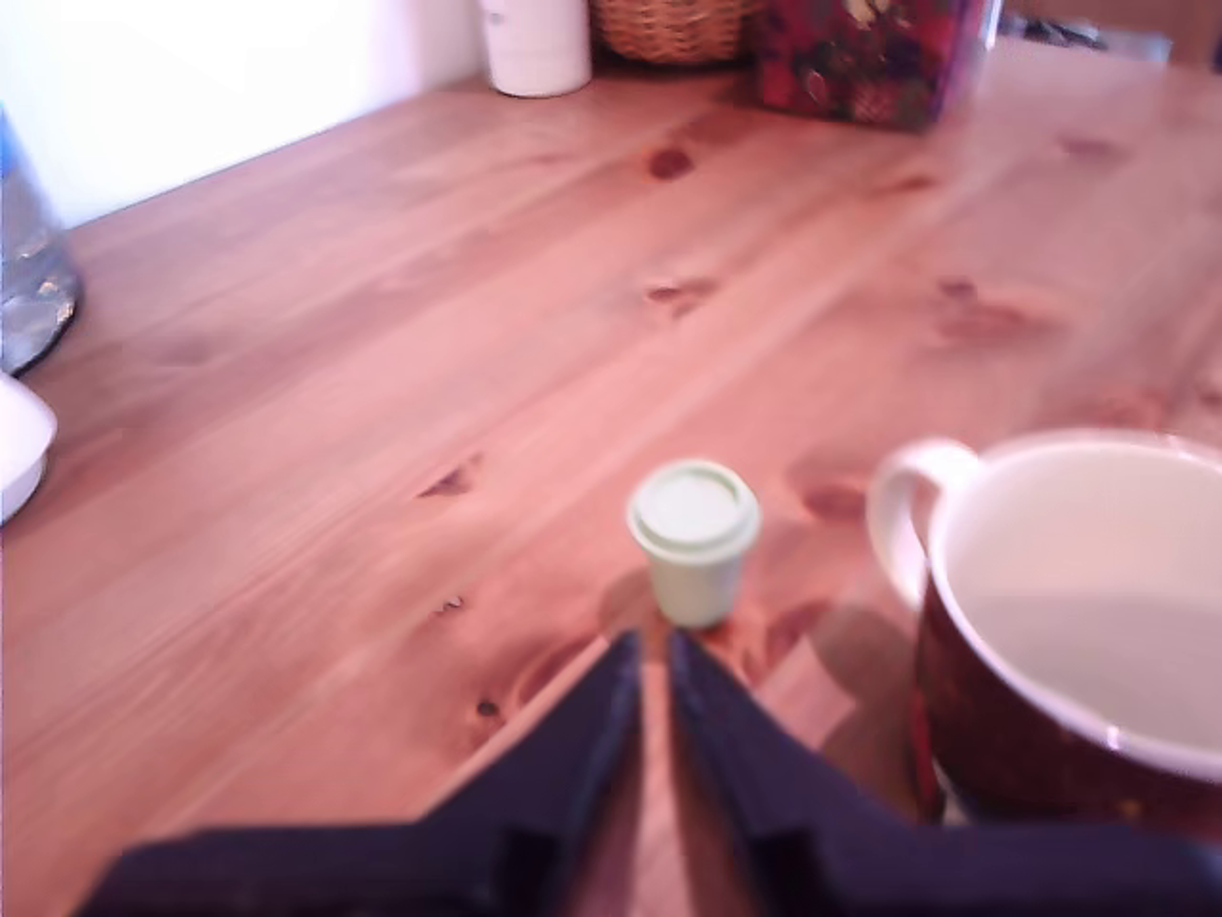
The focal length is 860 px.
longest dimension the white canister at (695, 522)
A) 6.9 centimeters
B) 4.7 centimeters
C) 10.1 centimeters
B)
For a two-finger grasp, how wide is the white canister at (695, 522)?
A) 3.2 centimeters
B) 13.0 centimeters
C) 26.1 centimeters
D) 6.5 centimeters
A)
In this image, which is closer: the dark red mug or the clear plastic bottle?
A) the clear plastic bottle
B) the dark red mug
B)
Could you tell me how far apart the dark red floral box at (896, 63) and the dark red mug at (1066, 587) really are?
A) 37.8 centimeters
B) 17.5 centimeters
A)
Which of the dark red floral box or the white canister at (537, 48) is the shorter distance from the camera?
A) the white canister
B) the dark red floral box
B)
